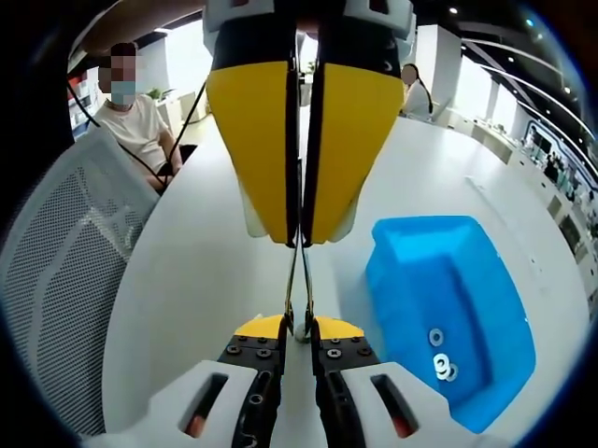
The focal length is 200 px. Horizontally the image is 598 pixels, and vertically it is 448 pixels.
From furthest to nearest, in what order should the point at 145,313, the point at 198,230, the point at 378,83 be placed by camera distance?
the point at 198,230, the point at 145,313, the point at 378,83

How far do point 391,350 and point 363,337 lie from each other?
54 mm

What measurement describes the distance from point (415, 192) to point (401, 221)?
6.21 inches

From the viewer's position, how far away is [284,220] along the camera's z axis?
0.049m

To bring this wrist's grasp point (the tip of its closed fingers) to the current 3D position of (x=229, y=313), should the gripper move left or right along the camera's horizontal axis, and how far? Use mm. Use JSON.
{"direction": "left", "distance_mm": 59}

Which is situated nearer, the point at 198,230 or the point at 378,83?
the point at 378,83

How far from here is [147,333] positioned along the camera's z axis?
11.0 centimetres

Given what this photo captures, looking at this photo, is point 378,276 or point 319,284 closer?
point 378,276

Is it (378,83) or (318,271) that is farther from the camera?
(318,271)

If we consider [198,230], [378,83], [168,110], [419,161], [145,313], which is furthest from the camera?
[168,110]

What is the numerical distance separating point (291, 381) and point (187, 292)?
4.35 inches

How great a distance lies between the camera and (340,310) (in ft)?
0.455

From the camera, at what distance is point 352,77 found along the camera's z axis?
35mm

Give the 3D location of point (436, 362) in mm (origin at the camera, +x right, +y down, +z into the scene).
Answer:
(102, 101, 96)

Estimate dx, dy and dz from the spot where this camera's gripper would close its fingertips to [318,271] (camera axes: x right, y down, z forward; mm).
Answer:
(10, -26, 38)

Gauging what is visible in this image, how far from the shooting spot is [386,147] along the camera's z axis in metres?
0.360

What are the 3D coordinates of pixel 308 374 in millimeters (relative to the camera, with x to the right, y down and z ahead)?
(5, 97, 105)

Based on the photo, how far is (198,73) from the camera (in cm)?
273.2

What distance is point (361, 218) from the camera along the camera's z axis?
208mm

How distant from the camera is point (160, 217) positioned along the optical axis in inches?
8.17

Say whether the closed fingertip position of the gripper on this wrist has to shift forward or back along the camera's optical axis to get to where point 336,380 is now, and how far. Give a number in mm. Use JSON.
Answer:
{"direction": "back", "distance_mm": 74}

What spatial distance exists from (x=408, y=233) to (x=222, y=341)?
16.0cm

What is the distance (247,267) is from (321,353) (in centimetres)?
11.2

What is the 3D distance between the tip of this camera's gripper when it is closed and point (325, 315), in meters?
0.018

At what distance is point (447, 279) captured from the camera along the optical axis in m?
0.149

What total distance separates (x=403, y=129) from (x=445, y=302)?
0.547 metres

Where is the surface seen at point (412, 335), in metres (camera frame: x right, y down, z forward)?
(0.061, 0.059, 0.085)
